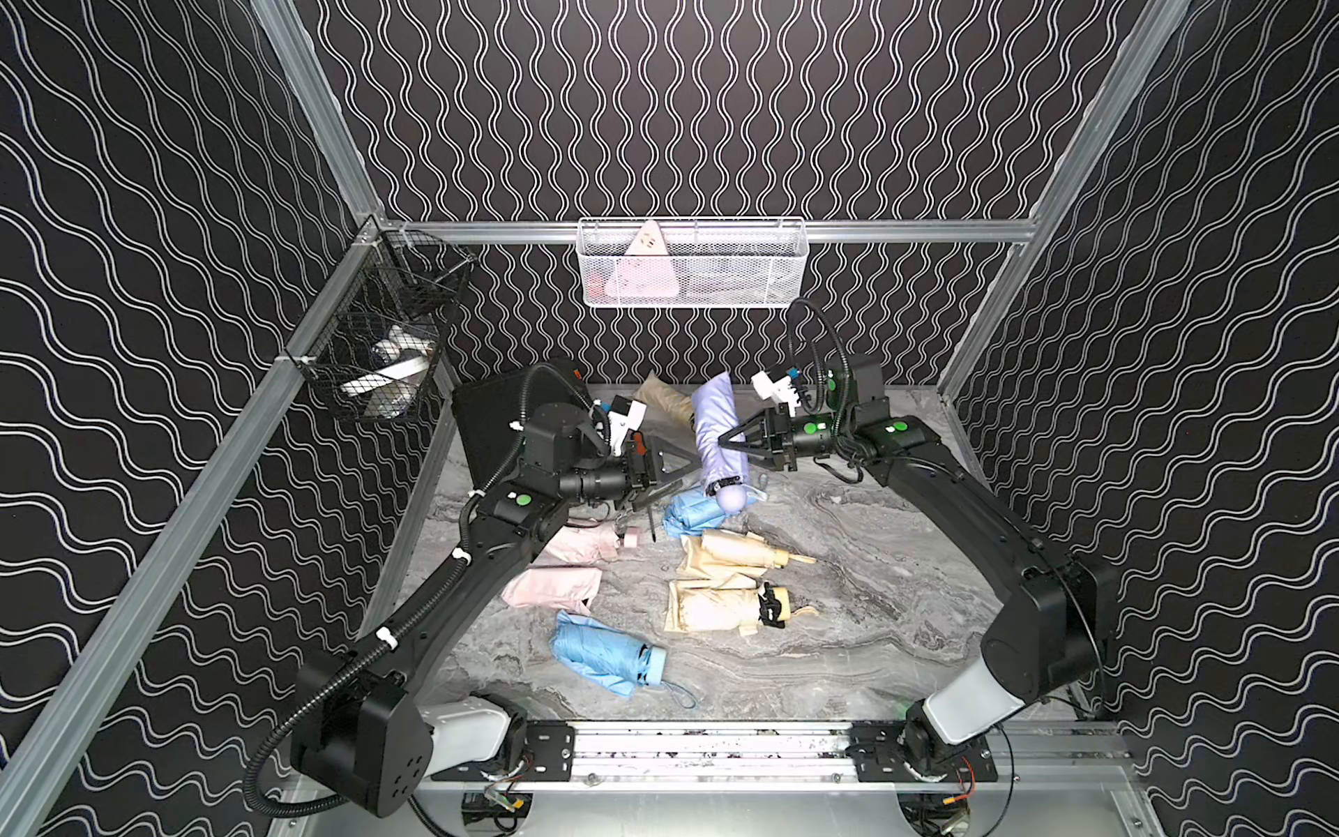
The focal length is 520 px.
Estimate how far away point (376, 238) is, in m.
0.914
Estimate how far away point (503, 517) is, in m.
0.553
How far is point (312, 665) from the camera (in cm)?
41.1
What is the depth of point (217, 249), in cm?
61.5
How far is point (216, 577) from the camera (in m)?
0.630
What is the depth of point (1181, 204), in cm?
69.5
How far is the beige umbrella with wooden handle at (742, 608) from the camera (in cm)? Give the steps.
Edge pixels: (742, 579), (742, 636)
Real size ≈ 9.3 cm
Size in the image = 636 - 579 = 57 px
Distance from the camera = focal length * real size / size in the image = 520 * 9.3 / 57 = 84.8 cm
